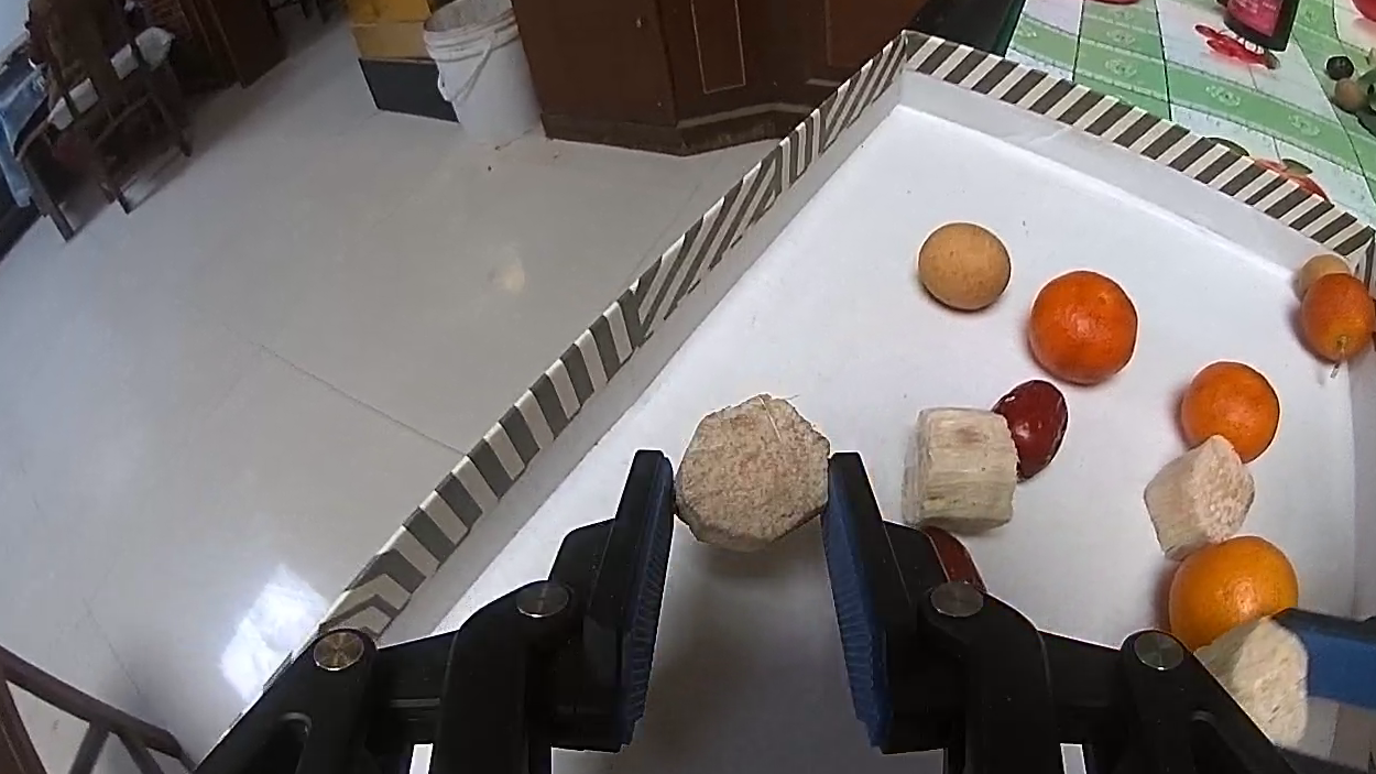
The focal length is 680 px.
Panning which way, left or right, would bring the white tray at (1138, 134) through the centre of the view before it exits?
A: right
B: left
A
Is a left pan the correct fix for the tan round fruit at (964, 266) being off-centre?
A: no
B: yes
A
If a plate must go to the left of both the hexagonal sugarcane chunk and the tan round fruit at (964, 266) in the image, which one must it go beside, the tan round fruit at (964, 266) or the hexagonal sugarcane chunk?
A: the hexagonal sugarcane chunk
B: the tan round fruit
A
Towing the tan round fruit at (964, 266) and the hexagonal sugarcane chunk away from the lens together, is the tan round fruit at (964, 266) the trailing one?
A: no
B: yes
A
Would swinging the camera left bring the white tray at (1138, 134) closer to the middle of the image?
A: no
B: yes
A
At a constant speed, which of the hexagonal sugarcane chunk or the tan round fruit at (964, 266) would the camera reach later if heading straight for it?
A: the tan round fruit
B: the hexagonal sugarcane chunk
A
